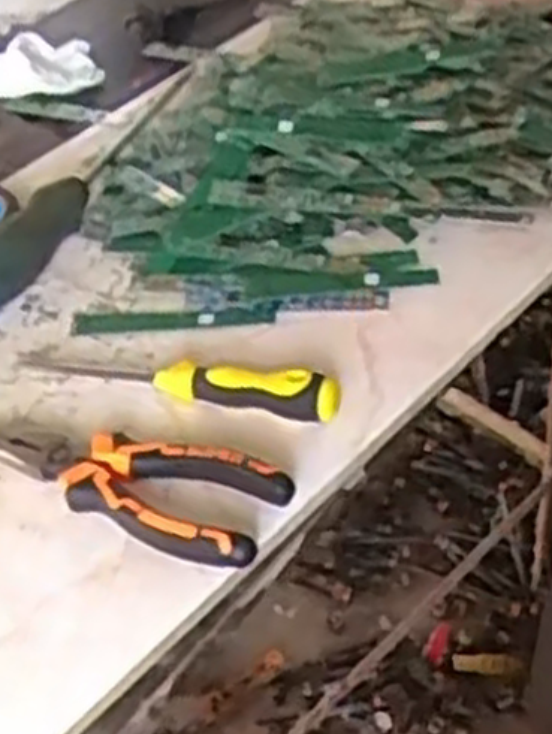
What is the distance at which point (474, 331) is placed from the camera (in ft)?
1.81

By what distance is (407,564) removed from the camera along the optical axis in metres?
0.96

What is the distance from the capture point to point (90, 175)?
2.224 feet

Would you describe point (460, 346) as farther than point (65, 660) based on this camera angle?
Yes

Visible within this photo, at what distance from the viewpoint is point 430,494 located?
99.9 centimetres

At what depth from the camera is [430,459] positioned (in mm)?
1004

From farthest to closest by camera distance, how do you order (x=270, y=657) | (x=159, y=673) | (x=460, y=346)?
(x=270, y=657) → (x=460, y=346) → (x=159, y=673)

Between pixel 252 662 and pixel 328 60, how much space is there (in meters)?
0.48

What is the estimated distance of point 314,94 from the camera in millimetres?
640

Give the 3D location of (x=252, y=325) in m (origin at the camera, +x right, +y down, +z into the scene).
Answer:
(-0.011, -0.019, 0.581)

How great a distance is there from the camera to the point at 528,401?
1039mm

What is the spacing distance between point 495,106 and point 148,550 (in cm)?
30.4

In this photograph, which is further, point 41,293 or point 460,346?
point 41,293

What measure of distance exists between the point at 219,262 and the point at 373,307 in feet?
0.27

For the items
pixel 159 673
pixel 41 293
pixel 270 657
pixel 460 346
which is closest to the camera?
pixel 159 673

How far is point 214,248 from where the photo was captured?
60.8cm

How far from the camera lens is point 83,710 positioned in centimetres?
44.4

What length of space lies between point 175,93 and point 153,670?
1.255 feet

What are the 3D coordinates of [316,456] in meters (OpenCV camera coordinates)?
(0.018, 0.040, 0.517)

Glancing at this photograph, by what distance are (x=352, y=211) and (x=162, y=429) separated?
0.15 m

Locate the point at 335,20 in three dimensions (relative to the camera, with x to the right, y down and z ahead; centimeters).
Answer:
(3.7, -20.5, 73.1)

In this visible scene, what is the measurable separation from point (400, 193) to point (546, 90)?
0.11 m
